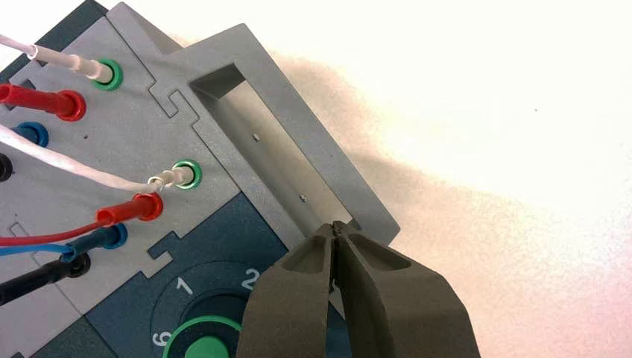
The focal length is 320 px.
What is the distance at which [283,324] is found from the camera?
0.229 ft

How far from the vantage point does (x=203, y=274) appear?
147 millimetres

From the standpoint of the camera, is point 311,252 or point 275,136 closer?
point 311,252

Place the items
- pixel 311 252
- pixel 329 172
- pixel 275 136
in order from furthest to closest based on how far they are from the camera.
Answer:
pixel 275 136
pixel 329 172
pixel 311 252

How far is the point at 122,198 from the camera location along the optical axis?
0.474 feet

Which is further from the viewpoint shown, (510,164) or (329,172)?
(510,164)

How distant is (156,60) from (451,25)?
183 millimetres

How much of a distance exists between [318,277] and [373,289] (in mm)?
14

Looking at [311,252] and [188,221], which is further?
[188,221]

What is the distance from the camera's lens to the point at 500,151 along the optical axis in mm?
217

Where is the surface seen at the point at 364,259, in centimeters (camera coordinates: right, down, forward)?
(1.6, 2.4, 9.6)

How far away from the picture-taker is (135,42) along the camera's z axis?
0.138 m

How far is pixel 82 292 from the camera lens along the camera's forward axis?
0.492 feet

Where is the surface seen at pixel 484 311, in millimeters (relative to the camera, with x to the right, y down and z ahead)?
(126, 95, 229)

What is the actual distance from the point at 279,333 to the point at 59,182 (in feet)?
0.449

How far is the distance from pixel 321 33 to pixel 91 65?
0.138 meters

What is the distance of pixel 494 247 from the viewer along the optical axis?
224 millimetres

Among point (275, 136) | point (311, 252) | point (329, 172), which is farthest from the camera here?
point (275, 136)

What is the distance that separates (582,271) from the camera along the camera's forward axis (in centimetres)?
22.4

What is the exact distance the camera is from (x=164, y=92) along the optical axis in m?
0.139

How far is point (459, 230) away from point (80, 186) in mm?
228

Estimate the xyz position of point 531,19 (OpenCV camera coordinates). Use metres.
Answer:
(0.145, -0.106, 0.207)

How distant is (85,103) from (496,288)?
0.275 meters
